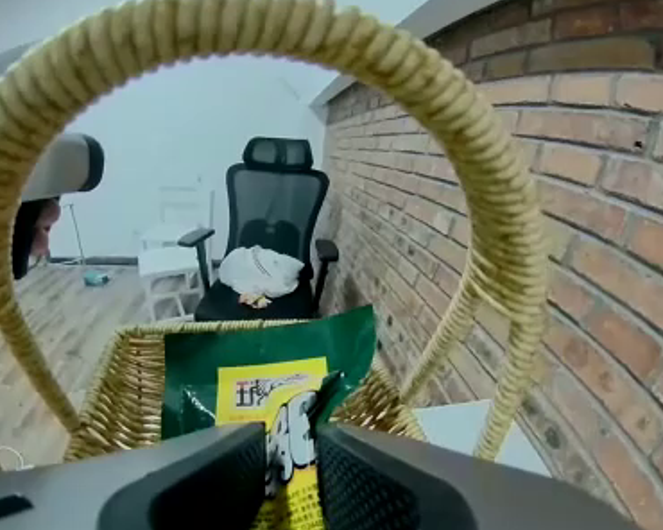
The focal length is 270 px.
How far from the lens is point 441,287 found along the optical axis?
641 millimetres

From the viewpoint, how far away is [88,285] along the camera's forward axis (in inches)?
68.00

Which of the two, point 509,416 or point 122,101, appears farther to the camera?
point 122,101

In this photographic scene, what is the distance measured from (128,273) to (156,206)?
0.670m

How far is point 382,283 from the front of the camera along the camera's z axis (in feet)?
3.115

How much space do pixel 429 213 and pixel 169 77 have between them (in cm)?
219.6

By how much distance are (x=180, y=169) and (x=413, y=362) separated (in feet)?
7.105

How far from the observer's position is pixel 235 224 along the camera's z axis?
1323 mm

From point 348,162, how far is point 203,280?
0.941 m

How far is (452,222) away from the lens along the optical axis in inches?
24.42

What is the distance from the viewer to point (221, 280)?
4.105ft

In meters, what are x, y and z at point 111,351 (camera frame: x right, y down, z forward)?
(-0.121, 0.047, 0.116)

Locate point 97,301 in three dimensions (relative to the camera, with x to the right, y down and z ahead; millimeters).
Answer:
(-1735, 240, 1567)

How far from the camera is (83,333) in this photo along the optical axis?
1.249m

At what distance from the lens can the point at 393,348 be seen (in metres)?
0.831

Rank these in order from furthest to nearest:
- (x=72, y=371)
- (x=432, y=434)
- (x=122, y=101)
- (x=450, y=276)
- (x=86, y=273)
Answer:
(x=86, y=273)
(x=122, y=101)
(x=72, y=371)
(x=450, y=276)
(x=432, y=434)

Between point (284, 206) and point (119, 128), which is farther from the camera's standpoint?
point (119, 128)
